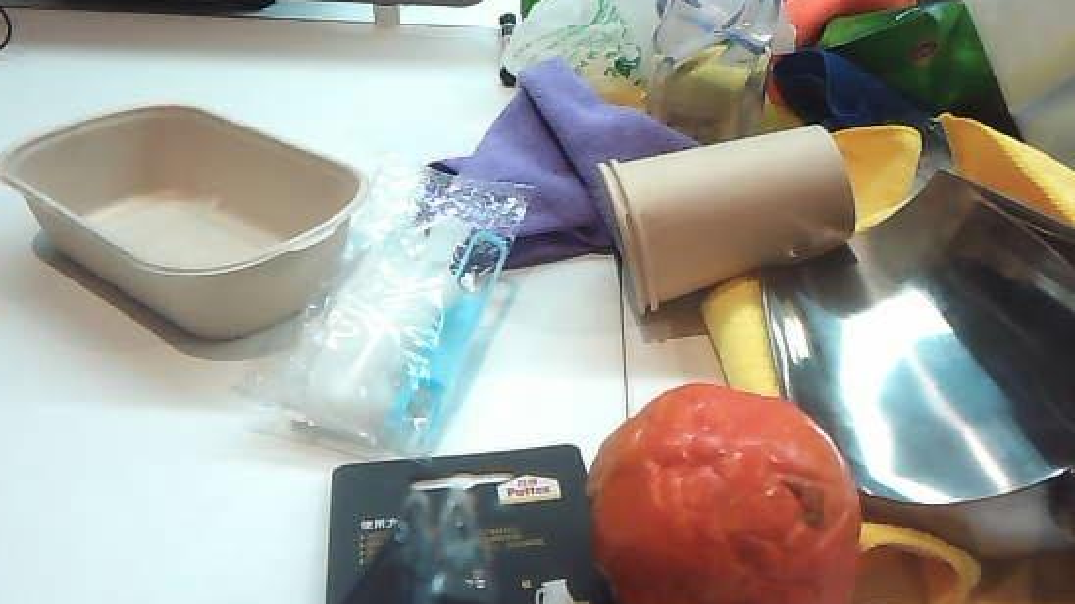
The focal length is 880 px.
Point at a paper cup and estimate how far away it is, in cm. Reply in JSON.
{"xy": [703, 216], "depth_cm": 36.8}
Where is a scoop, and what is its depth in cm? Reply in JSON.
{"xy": [956, 344], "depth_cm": 32.0}
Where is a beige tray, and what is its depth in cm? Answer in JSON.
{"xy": [210, 220], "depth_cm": 47.1}
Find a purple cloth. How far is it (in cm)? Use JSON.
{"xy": [546, 144], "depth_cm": 47.2}
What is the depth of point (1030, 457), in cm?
27.2
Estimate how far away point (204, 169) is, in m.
0.482
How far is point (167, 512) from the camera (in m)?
0.306
